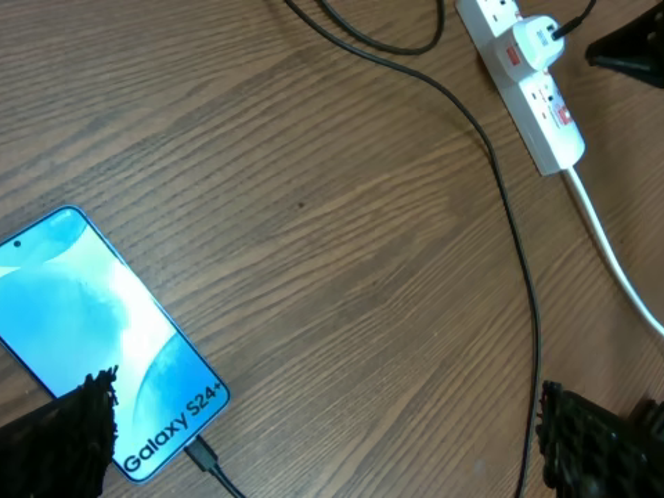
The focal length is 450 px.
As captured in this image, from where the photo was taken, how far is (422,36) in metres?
0.43

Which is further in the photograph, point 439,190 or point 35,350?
point 439,190

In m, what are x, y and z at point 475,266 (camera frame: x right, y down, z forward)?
(0.132, 0.016, 0.415)

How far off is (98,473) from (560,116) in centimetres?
50.2

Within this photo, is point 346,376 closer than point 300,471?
No

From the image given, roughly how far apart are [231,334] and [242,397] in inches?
1.70

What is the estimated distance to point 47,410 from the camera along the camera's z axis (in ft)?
0.26

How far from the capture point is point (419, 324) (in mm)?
377

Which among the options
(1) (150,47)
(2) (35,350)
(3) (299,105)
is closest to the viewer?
(2) (35,350)

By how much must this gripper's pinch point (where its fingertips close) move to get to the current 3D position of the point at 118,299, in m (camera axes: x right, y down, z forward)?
(-0.127, -0.004, 0.173)

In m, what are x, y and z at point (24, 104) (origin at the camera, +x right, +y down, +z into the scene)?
(-0.186, -0.087, 0.268)

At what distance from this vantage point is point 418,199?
395 mm

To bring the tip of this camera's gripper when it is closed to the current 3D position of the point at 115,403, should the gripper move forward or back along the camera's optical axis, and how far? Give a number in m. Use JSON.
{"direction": "forward", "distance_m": 0.165}

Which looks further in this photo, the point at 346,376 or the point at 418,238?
the point at 418,238

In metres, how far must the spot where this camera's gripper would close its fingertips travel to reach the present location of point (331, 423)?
0.25

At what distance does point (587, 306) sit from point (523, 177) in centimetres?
15.7

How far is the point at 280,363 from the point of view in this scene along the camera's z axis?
0.32 metres

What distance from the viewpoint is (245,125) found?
33.2 centimetres

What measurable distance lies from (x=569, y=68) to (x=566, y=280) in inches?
10.08

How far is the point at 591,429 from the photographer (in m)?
0.08

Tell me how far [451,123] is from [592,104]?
9.41 inches

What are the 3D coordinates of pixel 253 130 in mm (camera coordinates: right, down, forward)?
(-58, -88, 334)

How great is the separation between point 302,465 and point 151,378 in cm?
12.3

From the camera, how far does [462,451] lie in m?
0.38

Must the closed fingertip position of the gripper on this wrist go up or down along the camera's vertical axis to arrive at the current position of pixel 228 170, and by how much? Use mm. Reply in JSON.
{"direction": "up", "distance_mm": 90}

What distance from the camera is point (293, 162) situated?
0.34 m

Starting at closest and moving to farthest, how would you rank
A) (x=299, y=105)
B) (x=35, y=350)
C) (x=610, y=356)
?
(x=35, y=350) → (x=299, y=105) → (x=610, y=356)
